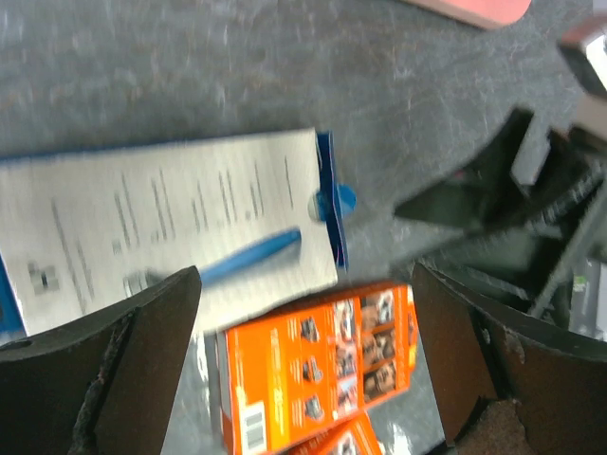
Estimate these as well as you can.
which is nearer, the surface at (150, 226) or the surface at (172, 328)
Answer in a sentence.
Comparing the surface at (150, 226) with the surface at (172, 328), the nearer to the camera is the surface at (172, 328).
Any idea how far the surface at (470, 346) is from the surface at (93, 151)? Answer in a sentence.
The distance from the surface at (470, 346) to the surface at (93, 151) is 22.0 cm.
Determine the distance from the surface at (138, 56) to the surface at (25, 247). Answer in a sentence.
As the crow flies, the surface at (138, 56) to the surface at (25, 247) is 13.0 cm.
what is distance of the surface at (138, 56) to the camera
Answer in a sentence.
From where the picture was taken, the surface at (138, 56) is about 22.7 cm away.
